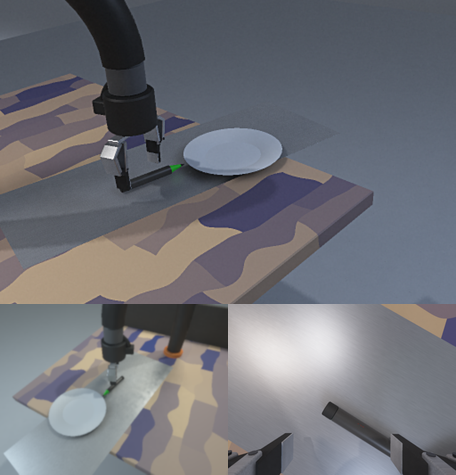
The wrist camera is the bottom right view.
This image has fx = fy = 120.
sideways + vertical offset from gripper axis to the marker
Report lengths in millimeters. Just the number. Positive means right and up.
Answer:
+16, +12
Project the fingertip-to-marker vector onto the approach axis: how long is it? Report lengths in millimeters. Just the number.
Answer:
15
